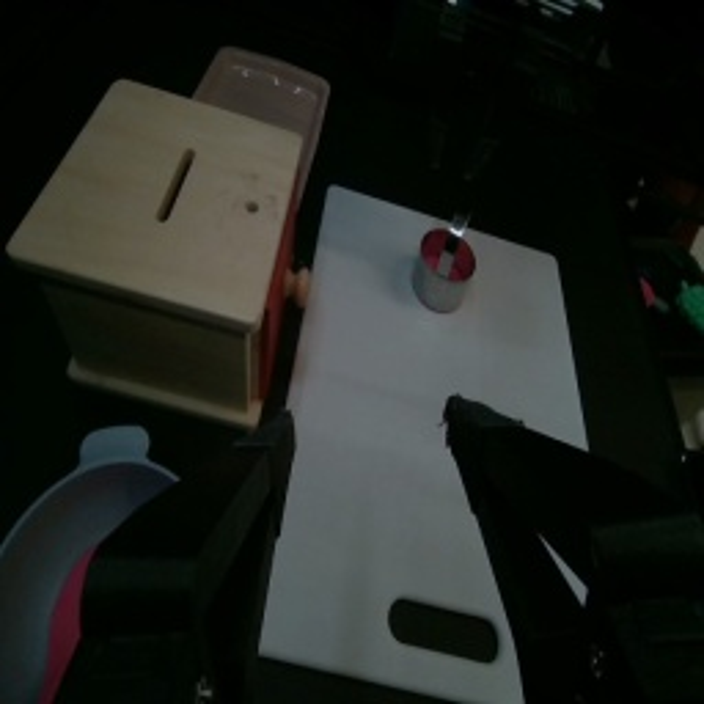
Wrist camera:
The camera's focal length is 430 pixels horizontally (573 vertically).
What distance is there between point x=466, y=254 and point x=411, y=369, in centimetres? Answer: 11.7 cm.
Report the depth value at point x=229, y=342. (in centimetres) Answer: 29.8 cm.
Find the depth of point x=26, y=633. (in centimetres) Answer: 24.2 cm.
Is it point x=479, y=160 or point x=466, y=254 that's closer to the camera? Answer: Point x=466, y=254.
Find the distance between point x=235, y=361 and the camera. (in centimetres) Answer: 31.4 cm.
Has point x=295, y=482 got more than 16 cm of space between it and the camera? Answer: Yes.
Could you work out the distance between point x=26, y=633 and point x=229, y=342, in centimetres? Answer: 17.1 cm.
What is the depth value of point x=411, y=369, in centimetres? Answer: 39.8 cm.
